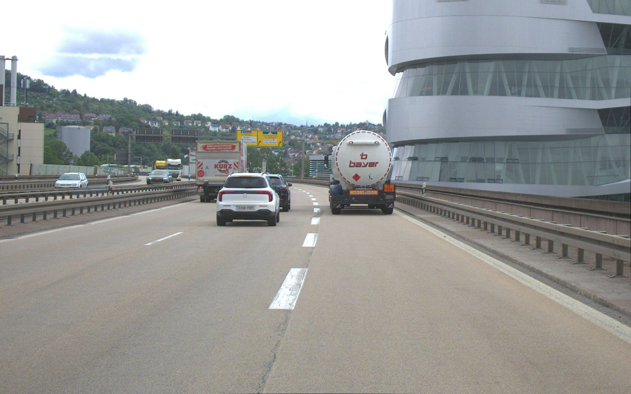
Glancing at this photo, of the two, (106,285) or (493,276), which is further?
(493,276)

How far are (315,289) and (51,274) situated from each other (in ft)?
14.6

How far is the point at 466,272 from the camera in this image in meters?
18.2

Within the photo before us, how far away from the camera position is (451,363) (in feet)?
30.6

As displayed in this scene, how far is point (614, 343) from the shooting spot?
1053cm

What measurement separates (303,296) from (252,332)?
134 inches

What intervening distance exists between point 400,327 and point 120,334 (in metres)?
2.84

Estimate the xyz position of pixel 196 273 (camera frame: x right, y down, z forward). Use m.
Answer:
(-1.84, 1.25, 17.77)

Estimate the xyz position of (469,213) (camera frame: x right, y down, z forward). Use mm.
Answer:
(5190, 677, 37381)

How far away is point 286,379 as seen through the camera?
8570 millimetres

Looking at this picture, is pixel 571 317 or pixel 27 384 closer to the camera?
pixel 27 384

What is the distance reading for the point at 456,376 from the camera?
28.7 ft

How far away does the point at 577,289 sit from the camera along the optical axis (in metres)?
15.5

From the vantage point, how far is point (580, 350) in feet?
33.2

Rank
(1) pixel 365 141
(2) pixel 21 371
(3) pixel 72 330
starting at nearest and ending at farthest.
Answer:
(2) pixel 21 371
(3) pixel 72 330
(1) pixel 365 141

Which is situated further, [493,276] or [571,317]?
[493,276]

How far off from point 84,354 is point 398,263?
35.0ft

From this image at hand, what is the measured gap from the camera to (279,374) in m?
8.87

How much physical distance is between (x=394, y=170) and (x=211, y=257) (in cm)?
2381

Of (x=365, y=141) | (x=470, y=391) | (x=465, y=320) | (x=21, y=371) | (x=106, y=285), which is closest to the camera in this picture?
(x=470, y=391)

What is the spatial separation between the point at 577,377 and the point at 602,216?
1420 cm

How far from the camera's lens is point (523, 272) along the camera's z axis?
18134mm

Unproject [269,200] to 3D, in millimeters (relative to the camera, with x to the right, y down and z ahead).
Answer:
(-1319, 208, 33751)
